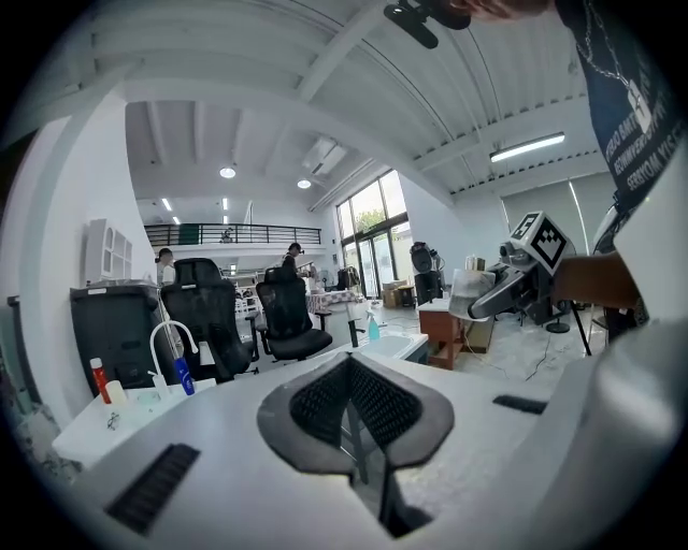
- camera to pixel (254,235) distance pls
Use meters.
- ~6.18 meters
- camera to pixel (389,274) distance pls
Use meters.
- ~5.57 meters
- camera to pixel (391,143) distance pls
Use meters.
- ~1.72 meters
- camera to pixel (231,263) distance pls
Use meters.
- ~6.12 meters
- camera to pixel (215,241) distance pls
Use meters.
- ~5.27 meters
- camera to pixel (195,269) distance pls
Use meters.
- ~0.77 meters
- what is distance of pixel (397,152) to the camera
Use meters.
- ~1.80 meters
